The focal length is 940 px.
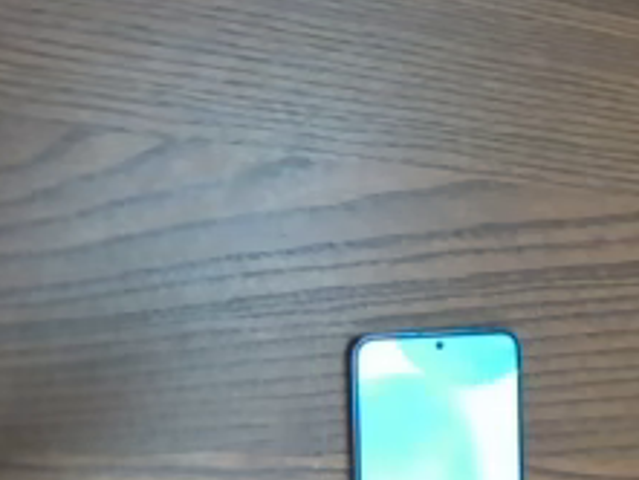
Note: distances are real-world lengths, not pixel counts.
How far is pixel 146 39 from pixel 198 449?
0.158 m

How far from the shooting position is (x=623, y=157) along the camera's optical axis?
426mm

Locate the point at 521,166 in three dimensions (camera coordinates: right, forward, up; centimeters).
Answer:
(8.9, 41.1, 3.2)

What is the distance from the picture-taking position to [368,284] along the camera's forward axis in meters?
0.388

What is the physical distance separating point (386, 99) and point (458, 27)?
0.154ft

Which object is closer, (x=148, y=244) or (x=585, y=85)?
(x=148, y=244)

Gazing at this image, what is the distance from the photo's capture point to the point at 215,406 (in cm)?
36.7

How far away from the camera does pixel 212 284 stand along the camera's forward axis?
0.370 meters

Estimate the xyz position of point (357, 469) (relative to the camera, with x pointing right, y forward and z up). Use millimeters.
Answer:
(15, 375, -93)

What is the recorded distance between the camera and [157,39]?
0.370 metres

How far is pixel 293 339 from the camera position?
378mm

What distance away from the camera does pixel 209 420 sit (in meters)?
0.366

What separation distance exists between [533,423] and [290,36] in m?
0.194

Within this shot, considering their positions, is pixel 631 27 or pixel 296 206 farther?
pixel 631 27

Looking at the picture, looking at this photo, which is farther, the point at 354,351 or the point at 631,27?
the point at 631,27

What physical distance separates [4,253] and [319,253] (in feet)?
0.387

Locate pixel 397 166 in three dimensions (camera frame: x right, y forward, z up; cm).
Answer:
(3.3, 39.5, 3.0)

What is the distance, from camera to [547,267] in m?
0.412

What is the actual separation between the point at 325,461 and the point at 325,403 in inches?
0.93

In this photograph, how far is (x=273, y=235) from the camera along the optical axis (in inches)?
14.87

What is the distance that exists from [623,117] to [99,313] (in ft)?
0.809
